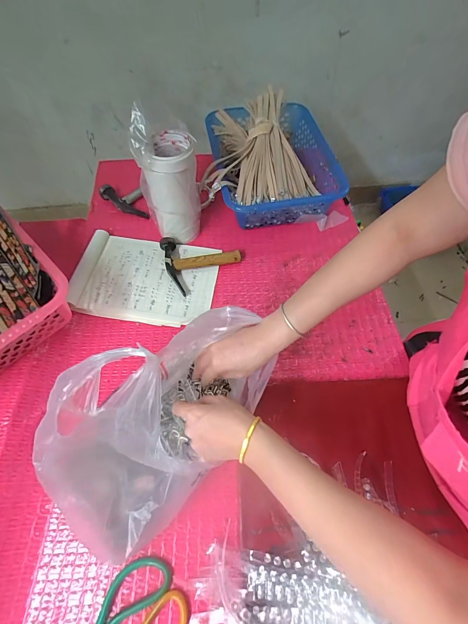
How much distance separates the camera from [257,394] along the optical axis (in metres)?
0.416

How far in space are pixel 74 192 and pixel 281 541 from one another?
69.43 inches

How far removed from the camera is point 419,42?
111.9 cm

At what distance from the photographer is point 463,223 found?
285mm

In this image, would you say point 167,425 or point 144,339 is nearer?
point 167,425

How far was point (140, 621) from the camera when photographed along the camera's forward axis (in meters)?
0.380

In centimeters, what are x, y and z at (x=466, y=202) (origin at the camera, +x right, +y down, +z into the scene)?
(19.2, -9.1, 25.3)

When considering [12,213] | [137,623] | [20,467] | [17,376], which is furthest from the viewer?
[12,213]

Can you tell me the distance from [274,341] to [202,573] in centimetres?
31.9

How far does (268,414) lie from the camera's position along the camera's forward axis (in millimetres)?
483

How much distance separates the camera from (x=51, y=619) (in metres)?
0.383

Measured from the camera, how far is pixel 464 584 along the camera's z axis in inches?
7.57

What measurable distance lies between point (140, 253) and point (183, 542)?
52.7 cm

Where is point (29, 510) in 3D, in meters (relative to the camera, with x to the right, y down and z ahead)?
(-0.289, 0.281, 0.432)

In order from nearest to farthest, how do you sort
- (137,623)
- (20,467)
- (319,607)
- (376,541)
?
(376,541) → (319,607) → (137,623) → (20,467)

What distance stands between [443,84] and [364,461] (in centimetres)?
154.4

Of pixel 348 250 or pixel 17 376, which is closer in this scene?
pixel 348 250

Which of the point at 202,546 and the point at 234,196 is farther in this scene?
the point at 234,196

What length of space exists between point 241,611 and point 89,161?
162.3 cm

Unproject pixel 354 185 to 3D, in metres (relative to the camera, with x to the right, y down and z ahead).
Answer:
(0.696, -0.726, 1.758)

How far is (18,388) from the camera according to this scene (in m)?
0.489

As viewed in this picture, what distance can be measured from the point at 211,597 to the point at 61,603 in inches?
7.58

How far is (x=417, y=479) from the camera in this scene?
437 mm
